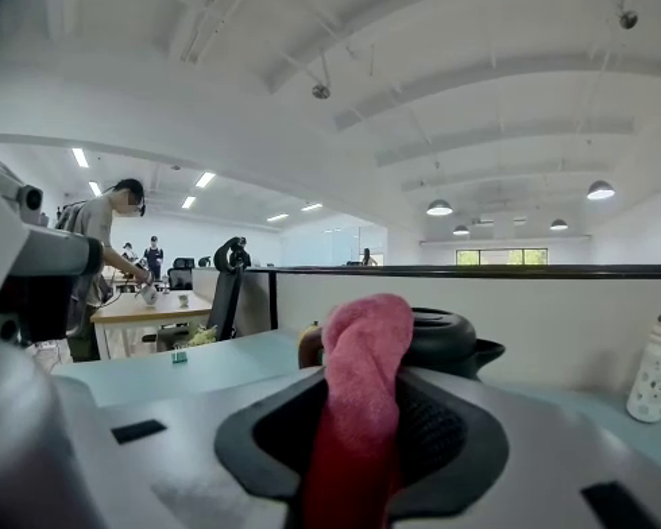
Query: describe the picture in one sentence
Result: A wrist or gripper camera view of a black gripper with a pink-red cloth at its jaws, over a pale desk with a dark pot behind it, in a white office where a person works at a wooden table on the left.
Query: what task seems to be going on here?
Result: handling a cloth with the gripper, maybe to wipe the desk or pot
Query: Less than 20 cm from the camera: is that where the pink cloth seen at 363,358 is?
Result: yes
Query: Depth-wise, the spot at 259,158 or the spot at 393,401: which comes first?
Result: the spot at 393,401
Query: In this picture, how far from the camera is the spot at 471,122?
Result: 260 cm
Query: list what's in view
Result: gripper, pink cloth, dark pot, patterned white bottle, desks, divider, people, office chairs, hanging lamps
